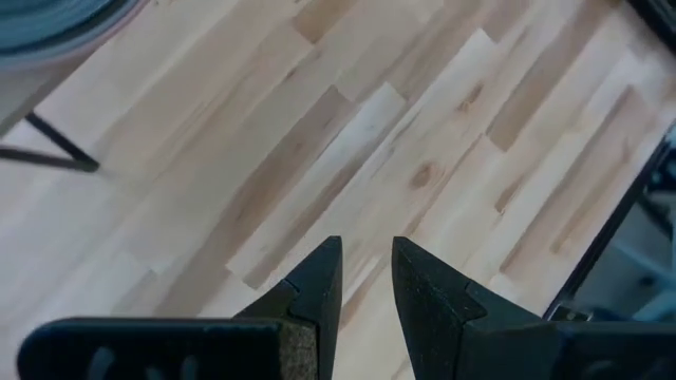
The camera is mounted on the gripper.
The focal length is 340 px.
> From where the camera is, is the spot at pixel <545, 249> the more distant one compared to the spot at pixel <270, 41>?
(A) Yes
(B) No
A
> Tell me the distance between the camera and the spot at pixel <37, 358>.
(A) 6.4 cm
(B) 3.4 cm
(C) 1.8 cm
B
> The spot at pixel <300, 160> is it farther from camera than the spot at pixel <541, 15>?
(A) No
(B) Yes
A
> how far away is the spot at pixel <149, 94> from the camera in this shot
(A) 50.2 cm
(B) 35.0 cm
B
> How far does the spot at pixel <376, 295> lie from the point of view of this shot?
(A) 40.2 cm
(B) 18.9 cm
A
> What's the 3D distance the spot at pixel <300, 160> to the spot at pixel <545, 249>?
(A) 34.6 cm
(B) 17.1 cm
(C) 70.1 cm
A
